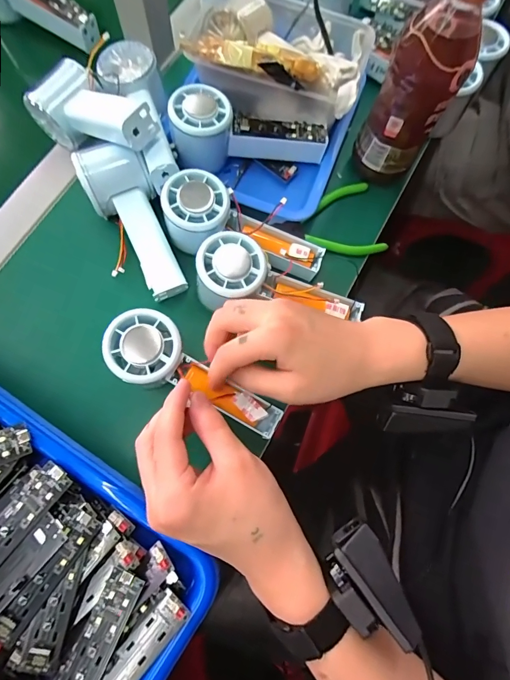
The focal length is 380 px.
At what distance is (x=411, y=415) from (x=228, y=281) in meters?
0.177

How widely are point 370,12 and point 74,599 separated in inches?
25.43

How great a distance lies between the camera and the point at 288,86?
0.346 m

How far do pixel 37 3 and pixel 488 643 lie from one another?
0.725 m

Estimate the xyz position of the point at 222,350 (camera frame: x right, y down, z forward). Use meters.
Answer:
(-0.024, 0.007, 0.276)

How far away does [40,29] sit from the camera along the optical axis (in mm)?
440

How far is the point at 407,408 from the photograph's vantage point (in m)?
0.292

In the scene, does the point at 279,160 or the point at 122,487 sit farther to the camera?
the point at 279,160

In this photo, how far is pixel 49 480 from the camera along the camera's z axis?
25.9cm

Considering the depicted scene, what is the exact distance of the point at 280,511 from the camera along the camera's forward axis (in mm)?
242

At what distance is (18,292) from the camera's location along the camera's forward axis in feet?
1.211

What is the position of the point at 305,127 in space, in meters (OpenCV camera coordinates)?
(0.049, -0.208, 0.372)

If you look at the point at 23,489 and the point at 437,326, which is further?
the point at 437,326

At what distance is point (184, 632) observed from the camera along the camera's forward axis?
25.2 centimetres

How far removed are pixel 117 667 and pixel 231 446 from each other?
16.0cm

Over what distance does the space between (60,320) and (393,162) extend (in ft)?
1.200

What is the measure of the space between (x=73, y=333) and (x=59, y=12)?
1.138ft

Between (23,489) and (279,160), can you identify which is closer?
(23,489)

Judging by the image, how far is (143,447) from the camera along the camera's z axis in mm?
247

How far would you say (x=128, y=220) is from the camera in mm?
342

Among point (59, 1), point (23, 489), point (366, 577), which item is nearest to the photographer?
point (366, 577)

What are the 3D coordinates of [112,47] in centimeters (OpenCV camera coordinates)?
(-13.5, -27.6, 35.7)

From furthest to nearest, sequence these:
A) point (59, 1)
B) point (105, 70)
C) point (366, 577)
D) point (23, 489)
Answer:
1. point (59, 1)
2. point (105, 70)
3. point (23, 489)
4. point (366, 577)
